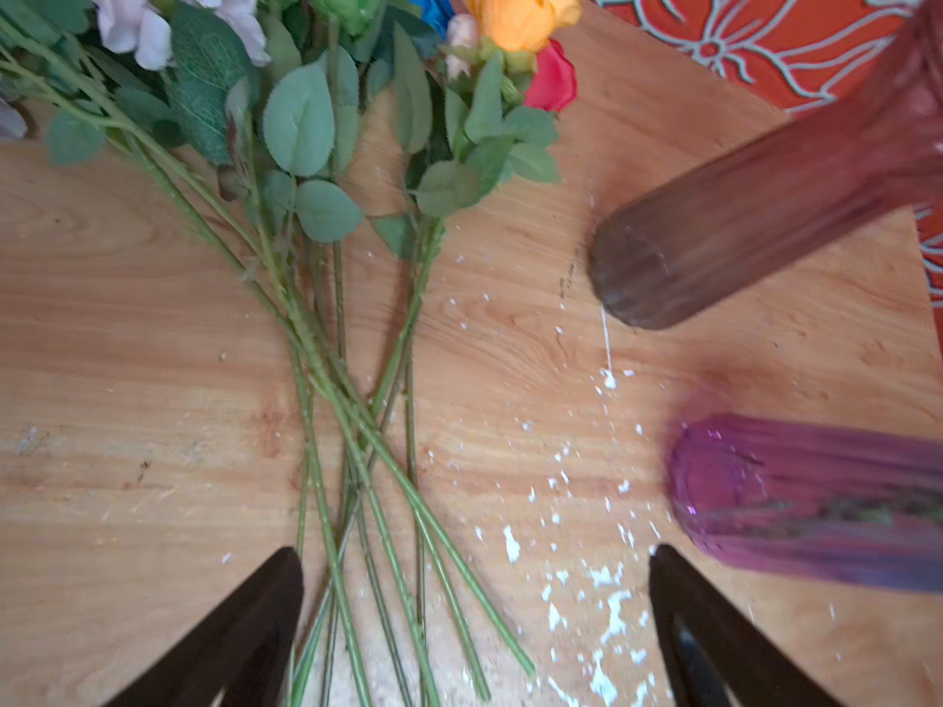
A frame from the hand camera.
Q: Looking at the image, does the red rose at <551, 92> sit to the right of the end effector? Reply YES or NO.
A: YES.
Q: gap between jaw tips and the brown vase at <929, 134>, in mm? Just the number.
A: 226
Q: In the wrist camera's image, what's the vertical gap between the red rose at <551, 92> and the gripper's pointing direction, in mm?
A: 109 up
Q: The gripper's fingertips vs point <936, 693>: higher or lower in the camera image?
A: Higher.
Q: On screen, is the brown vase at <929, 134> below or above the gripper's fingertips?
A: Above.
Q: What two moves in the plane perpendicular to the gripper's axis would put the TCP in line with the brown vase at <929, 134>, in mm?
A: 180 right / 86 up
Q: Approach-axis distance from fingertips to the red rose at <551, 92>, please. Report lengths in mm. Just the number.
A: 273
